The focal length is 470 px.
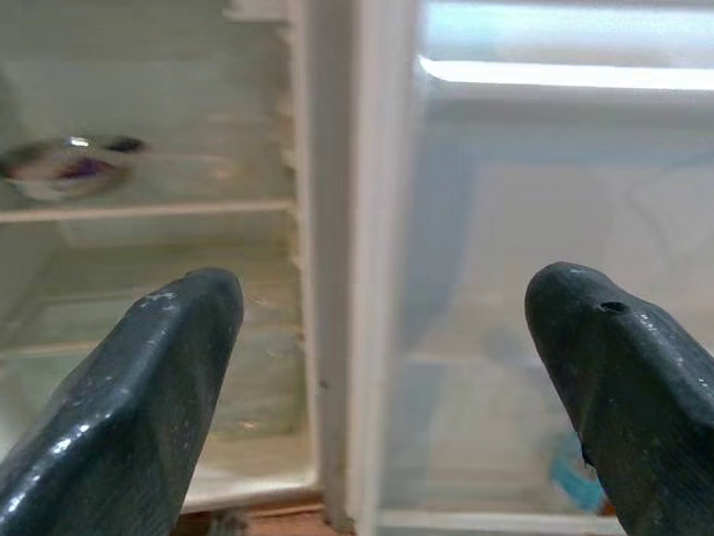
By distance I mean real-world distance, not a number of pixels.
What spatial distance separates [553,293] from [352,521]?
0.649m

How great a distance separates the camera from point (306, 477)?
2.243 feet

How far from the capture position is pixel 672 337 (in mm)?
68

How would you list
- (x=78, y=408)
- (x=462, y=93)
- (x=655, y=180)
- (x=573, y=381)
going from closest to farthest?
(x=78, y=408) → (x=573, y=381) → (x=462, y=93) → (x=655, y=180)

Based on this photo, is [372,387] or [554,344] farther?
[372,387]

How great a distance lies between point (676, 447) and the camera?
0.061m

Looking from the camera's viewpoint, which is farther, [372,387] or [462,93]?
[372,387]

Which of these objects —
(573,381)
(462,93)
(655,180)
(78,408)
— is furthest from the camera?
(655,180)

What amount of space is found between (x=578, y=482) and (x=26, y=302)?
724 mm

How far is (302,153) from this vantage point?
39.2cm

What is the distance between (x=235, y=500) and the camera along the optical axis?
0.671 metres

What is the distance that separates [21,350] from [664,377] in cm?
68.9

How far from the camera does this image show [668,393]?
62 millimetres

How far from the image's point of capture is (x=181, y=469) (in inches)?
2.84

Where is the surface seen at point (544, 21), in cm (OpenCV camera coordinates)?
(9.5, -12.5, 23.6)

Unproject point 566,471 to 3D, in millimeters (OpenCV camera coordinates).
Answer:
(225, 218, 504)

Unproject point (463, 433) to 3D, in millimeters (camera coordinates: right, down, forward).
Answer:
(115, 179, 509)

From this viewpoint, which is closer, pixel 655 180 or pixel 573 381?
pixel 573 381

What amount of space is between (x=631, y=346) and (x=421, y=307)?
1.045ft

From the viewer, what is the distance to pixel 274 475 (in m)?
0.685

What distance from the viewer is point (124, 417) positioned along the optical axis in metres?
0.057

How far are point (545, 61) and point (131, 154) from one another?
0.470 m

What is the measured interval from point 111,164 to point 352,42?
34.6cm
